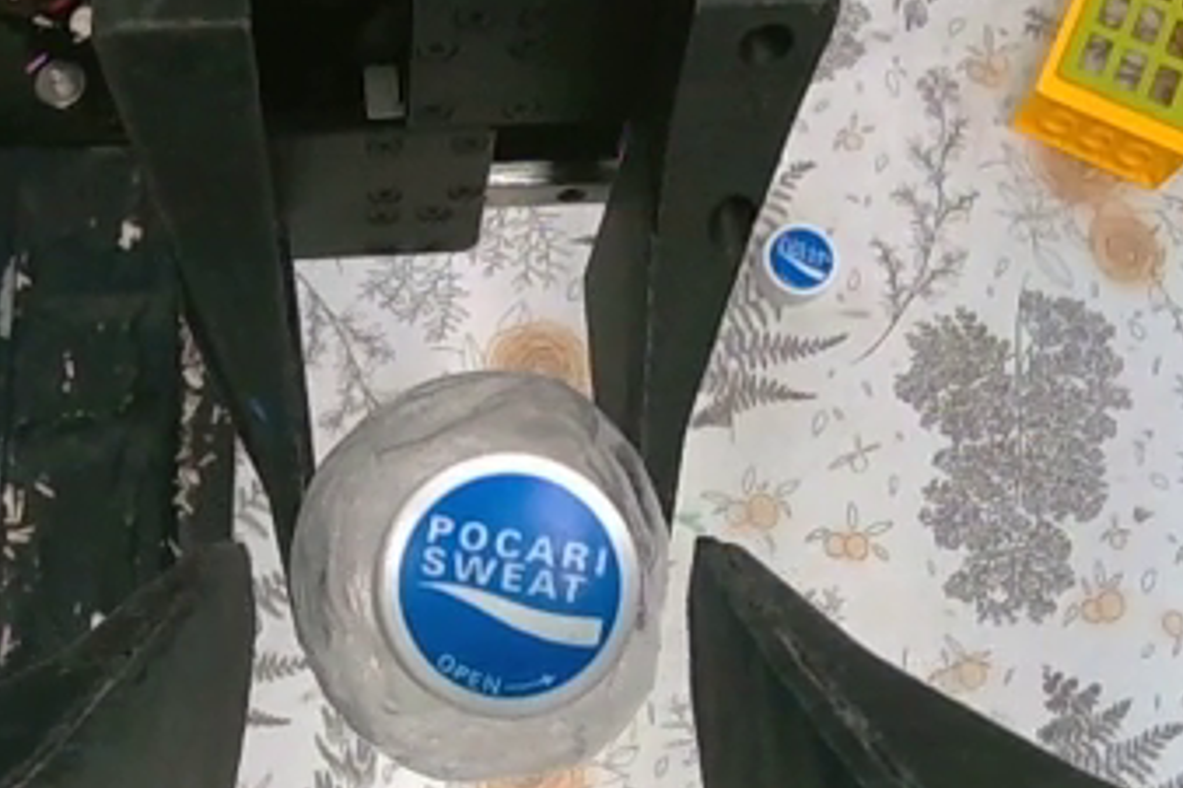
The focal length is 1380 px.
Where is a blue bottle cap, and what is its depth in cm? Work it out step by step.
Pixel: (509, 562)
Opposite edges: (444, 691), (573, 470)
Apparent span = √((573 − 444)² + (691 − 470)²) = 256 px
Actual span ≈ 2.8 cm
Depth = focal length × actual span / apparent span = 1380 × 2.8 / 256 = 15.1 cm
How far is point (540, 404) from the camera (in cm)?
21.3
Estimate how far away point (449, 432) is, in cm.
19.9
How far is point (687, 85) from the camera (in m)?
0.202
